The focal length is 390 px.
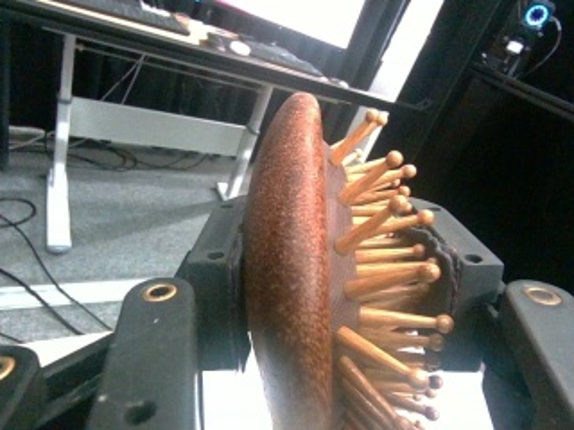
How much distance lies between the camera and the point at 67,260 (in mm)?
1288

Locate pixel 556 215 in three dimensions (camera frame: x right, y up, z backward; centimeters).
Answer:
(77.5, -0.3, -110.5)

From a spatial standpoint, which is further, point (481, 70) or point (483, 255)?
point (481, 70)

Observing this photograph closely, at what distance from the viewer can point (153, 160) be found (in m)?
2.011

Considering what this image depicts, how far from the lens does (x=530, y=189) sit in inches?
46.83

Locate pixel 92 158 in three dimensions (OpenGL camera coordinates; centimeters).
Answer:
(-91.2, 26.4, -182.5)

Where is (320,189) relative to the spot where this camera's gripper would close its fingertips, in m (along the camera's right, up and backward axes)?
(-0.004, 0.013, 0.031)

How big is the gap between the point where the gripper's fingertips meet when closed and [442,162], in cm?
148.1

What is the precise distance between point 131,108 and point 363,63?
1.186 meters

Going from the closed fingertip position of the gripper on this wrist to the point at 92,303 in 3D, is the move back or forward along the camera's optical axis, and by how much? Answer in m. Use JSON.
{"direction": "forward", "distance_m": 1.078}

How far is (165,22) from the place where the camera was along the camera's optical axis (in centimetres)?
109.0

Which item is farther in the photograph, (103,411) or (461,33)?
(461,33)

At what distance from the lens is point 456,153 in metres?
1.470

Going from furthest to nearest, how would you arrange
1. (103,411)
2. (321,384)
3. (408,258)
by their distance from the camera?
(408,258)
(321,384)
(103,411)

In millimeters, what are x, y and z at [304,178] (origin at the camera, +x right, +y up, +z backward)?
(4, 8, -82)

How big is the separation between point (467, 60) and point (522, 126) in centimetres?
27.9

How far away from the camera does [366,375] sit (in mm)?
81

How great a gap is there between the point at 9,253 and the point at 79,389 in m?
1.449

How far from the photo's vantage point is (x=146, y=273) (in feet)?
4.473

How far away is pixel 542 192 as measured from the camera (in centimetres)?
115.2

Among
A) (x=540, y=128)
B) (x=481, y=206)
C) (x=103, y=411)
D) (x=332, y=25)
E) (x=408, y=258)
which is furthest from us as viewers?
(x=332, y=25)

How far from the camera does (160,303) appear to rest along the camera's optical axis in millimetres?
70

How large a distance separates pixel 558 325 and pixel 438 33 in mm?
1417

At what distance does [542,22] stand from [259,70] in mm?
863

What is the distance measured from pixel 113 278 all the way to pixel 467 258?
54.12 inches

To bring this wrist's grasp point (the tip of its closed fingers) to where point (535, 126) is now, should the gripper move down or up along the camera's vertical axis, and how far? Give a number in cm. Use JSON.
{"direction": "up", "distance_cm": 28.5}

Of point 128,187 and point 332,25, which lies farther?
point 128,187
